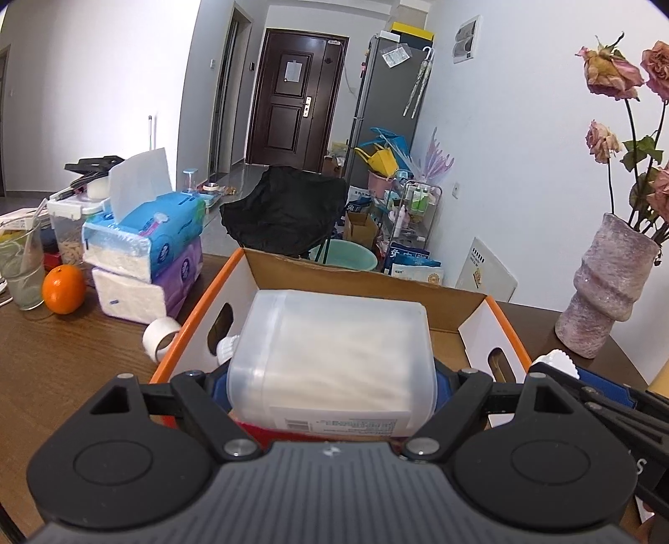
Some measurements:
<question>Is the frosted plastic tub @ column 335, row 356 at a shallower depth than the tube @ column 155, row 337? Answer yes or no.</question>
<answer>Yes</answer>
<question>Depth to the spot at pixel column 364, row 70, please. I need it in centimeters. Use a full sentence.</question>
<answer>In this image, the depth of the spot at pixel column 364, row 70 is roughly 234 cm.</answer>
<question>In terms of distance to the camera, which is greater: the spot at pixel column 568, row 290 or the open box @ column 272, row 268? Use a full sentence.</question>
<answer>Between the open box @ column 272, row 268 and the spot at pixel column 568, row 290, the one that lies farther from the camera is the spot at pixel column 568, row 290.</answer>
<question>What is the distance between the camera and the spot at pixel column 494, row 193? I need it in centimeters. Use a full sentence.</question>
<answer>The spot at pixel column 494, row 193 is at a depth of 124 cm.</answer>
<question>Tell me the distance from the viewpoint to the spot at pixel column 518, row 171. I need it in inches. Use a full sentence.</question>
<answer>In this image, the depth of the spot at pixel column 518, row 171 is roughly 42 in.</answer>
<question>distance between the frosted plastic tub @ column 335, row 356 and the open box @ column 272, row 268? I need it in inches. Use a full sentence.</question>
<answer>The Euclidean distance from the frosted plastic tub @ column 335, row 356 to the open box @ column 272, row 268 measures 11 in.</answer>
